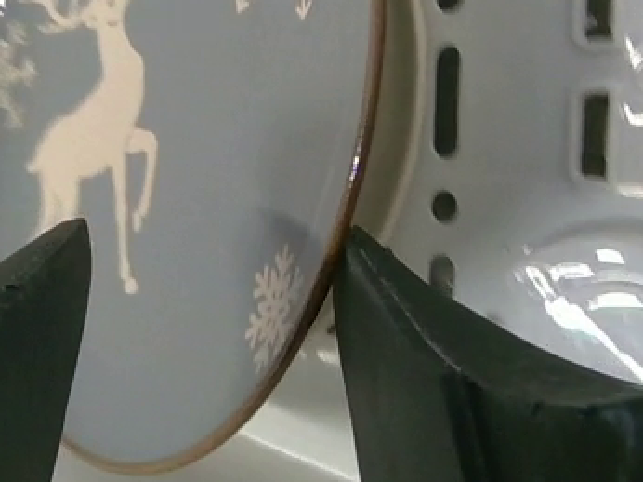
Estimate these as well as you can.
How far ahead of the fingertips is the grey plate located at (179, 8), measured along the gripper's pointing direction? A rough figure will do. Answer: Roughly 61 mm.
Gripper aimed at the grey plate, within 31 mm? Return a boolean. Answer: True
